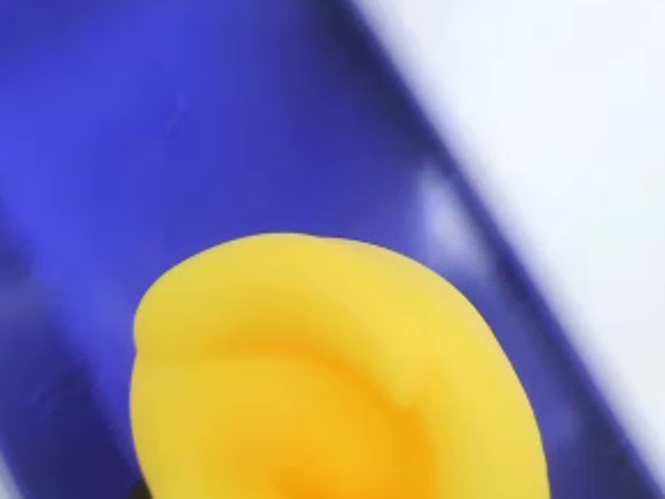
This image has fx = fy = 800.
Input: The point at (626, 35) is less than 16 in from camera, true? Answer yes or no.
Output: Yes.
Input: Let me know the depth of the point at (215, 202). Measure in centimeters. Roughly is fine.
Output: 23 cm.
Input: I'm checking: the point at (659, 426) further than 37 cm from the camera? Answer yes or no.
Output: No.
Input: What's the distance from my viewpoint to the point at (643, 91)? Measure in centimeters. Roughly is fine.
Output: 23 cm.
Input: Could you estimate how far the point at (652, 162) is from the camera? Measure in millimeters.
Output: 230 mm.
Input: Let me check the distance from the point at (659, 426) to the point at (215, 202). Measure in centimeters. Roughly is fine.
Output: 13 cm.
